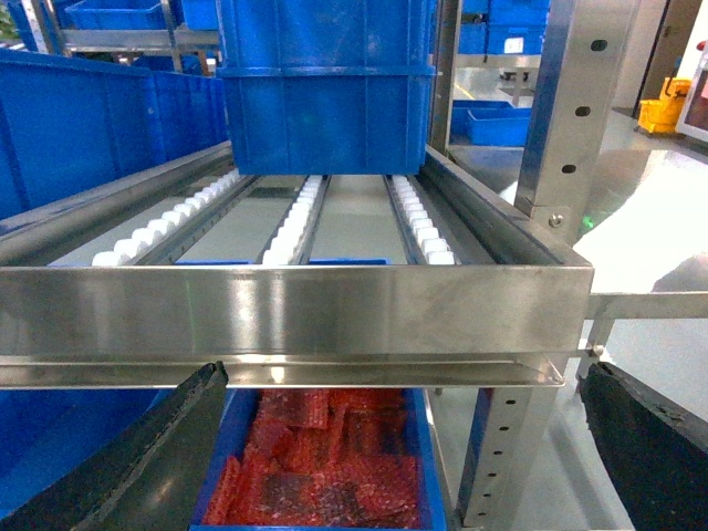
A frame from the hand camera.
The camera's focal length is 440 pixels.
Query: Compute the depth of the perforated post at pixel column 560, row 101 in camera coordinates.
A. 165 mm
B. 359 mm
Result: B. 359 mm
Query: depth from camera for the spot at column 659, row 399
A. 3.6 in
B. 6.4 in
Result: A. 3.6 in
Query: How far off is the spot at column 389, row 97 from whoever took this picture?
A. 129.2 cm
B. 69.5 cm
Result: B. 69.5 cm
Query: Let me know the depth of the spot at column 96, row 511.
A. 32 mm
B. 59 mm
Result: B. 59 mm
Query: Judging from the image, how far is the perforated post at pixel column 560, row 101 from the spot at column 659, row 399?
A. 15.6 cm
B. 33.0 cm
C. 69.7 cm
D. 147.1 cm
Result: B. 33.0 cm
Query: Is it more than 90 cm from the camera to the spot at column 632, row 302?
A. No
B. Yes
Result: A. No
